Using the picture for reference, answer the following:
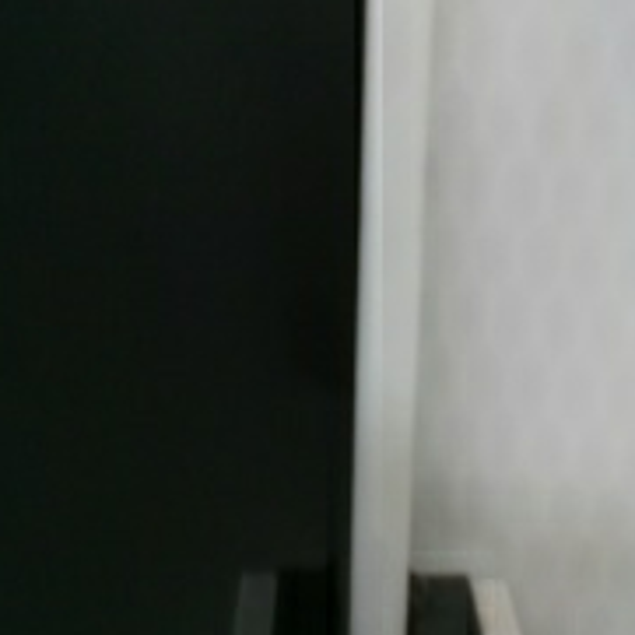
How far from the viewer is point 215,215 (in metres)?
0.102

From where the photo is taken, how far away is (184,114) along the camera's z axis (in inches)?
3.94

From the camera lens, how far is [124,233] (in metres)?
0.104

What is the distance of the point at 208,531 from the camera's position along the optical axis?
0.367 ft

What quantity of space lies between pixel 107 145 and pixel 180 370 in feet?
0.087

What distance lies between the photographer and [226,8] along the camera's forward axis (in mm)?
97

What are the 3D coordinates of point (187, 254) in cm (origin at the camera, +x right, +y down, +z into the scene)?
(-2.4, -0.7, 10.3)

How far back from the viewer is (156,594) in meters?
0.115

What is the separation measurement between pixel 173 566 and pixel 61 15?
62mm

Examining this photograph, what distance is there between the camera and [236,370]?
10.6 centimetres

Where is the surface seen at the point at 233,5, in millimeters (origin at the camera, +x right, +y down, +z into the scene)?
(-15, -31, 97)

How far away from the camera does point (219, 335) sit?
10.5cm

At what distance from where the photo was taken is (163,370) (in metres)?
0.107

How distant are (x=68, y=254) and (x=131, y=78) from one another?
2.3 cm

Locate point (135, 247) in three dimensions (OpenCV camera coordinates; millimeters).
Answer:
(-34, -7, 104)

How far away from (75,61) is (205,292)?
0.033m
